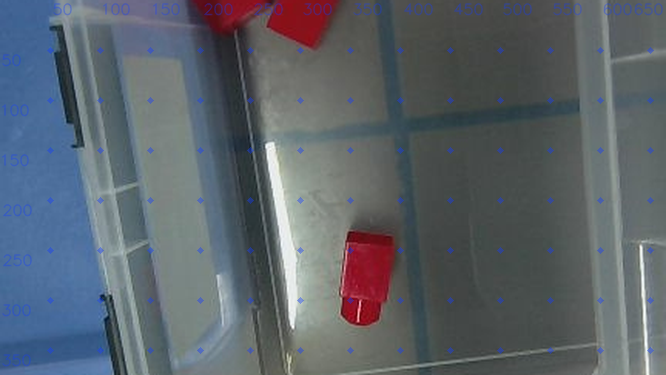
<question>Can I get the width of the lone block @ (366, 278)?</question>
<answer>3.1 cm</answer>
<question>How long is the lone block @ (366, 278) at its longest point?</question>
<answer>6.1 cm</answer>
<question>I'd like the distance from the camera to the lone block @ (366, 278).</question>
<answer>45.5 cm</answer>
